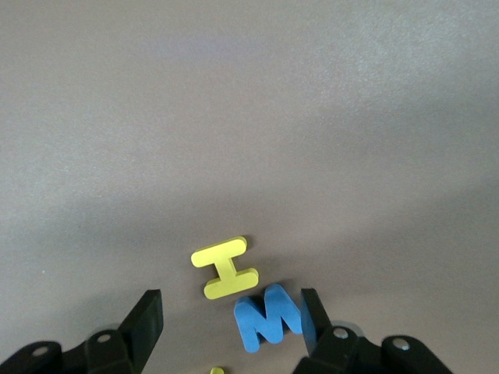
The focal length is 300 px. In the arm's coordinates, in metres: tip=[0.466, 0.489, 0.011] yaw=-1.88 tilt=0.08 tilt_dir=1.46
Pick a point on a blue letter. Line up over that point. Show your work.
Blue letter: pixel (281, 309)
Spot straight below the gripper: (232, 292)
Error right in the image: about 0.027 m
Error up in the image: about -0.010 m
Image right, in the arm's axes = (cos(yaw), sin(yaw)) = (cos(-1.88), sin(-1.88)) = (-0.304, -0.953)
Image up, in the arm's axes = (-sin(yaw), cos(yaw)) = (0.953, -0.304)
Move = error right * image right + error up * image up = 0.027 * (-0.304, -0.953) + (-0.010) * (0.953, -0.304) = (-0.018, -0.023) m
Goal = tip + move = (0.466, 0.489) + (-0.018, -0.023) = (0.448, 0.466) m
Length of the move = sqrt((-0.018)^2 + (-0.023)^2) = 0.029 m
Already lined up (within 0.02 m)? 0.029 >= 0.02, so no
